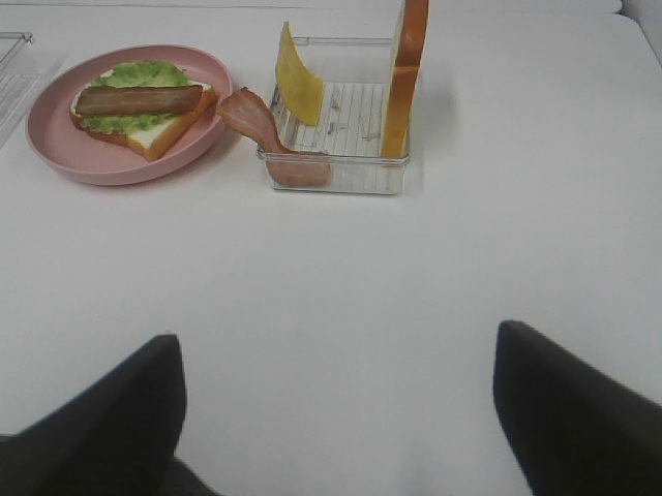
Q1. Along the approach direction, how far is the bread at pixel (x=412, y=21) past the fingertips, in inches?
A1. 13.0 in

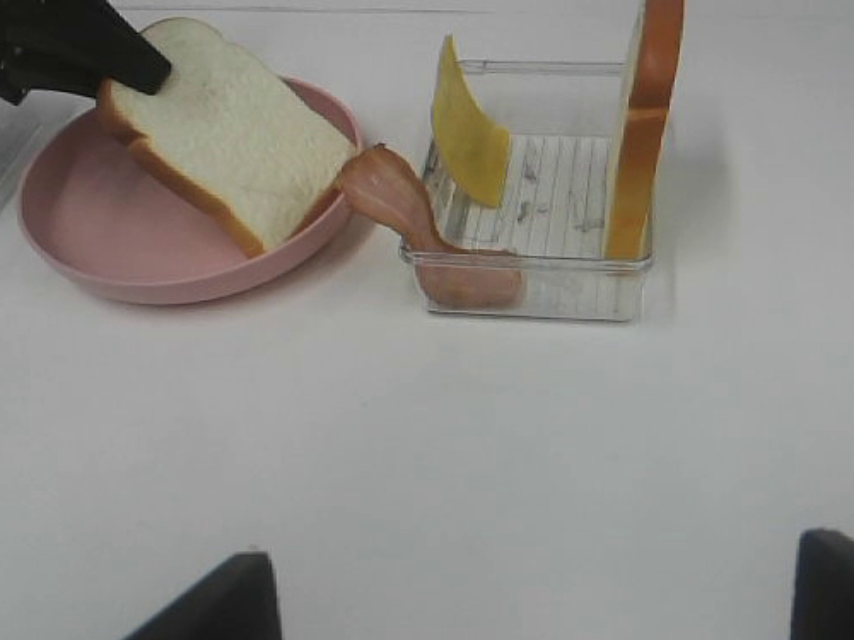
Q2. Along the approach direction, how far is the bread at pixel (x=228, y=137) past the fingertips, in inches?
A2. 16.4 in

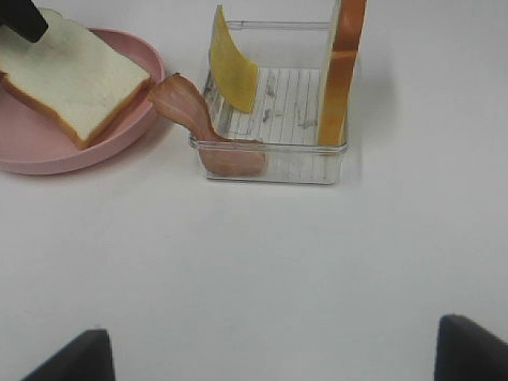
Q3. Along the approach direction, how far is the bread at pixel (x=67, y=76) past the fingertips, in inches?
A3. 16.3 in

